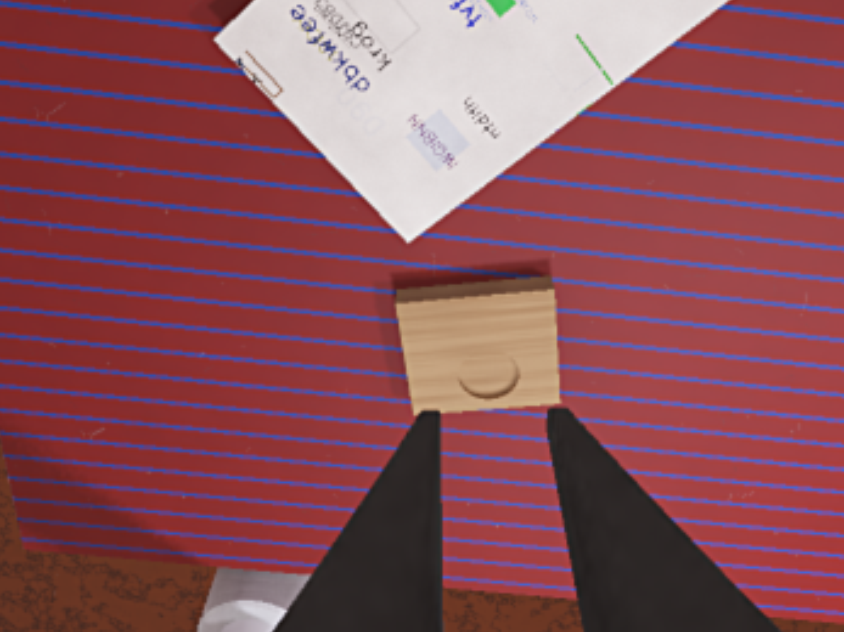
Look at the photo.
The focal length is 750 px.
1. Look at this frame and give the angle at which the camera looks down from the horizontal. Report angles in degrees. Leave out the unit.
58
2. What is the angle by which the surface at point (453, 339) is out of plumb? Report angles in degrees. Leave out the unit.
90
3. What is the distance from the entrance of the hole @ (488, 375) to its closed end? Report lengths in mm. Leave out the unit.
4
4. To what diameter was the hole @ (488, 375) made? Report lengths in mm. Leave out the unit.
39
